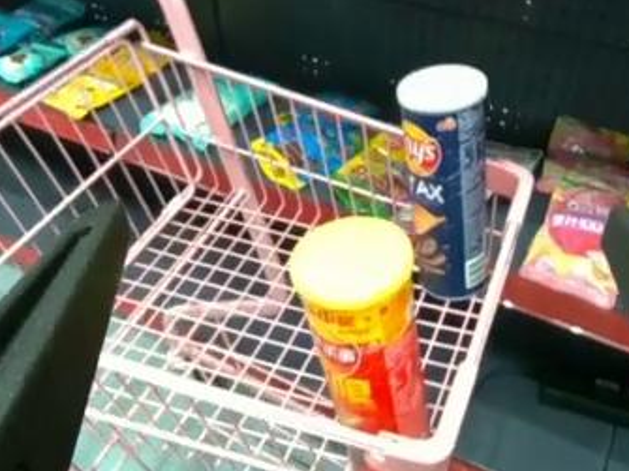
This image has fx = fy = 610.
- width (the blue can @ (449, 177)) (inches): 2.4
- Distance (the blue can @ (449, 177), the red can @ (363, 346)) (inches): 8.0
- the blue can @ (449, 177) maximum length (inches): 8.2
